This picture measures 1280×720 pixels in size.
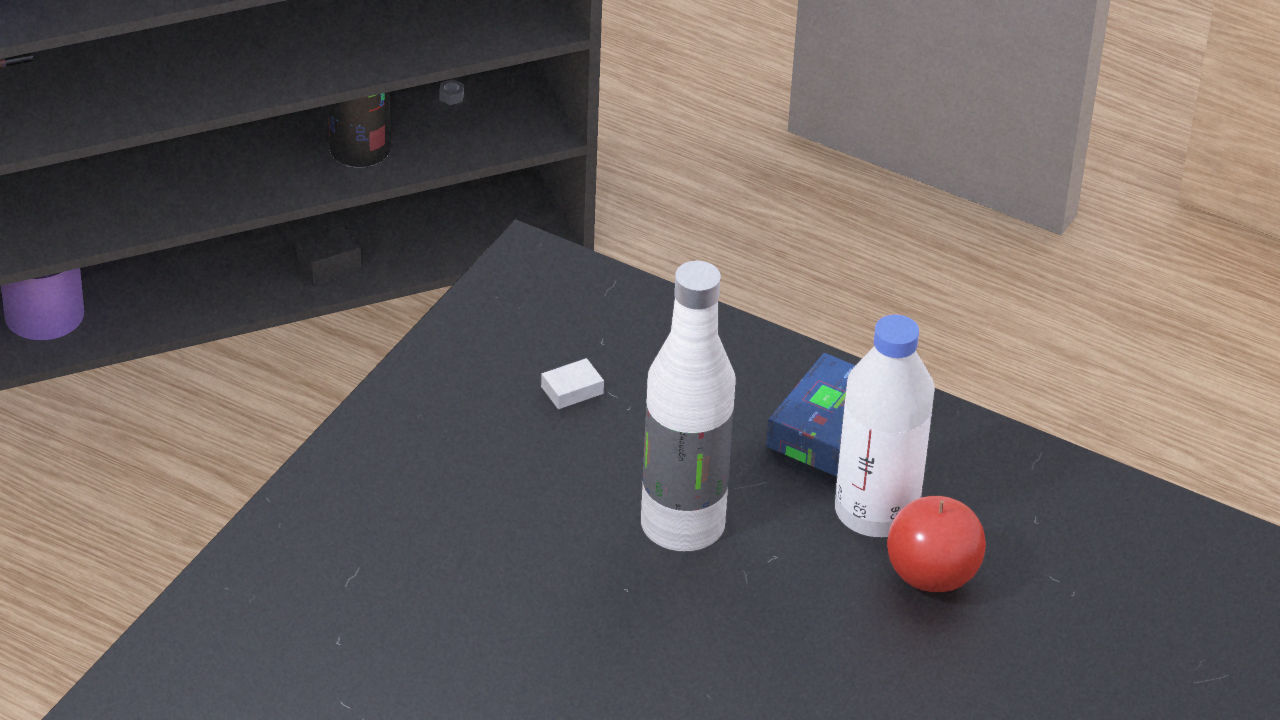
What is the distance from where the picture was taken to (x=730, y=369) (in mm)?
2387

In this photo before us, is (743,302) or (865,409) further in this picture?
(743,302)

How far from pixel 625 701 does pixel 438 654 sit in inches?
5.24

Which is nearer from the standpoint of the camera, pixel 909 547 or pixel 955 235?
pixel 909 547

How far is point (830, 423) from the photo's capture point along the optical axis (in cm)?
252.6

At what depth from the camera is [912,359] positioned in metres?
2.399

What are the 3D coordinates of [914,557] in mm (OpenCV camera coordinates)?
(188, 135, 2409)

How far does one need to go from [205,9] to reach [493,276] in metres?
0.944

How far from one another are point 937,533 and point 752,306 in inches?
58.64

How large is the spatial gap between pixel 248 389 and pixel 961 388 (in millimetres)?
767

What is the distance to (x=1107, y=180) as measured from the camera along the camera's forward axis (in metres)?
4.066

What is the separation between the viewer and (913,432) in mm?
2421

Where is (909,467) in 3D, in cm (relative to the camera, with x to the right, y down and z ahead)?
(18.7, 7.5, 244.4)

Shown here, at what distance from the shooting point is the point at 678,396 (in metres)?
2.372

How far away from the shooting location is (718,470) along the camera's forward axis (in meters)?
2.426

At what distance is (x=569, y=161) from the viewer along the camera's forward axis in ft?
12.808

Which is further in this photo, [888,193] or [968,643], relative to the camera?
[888,193]
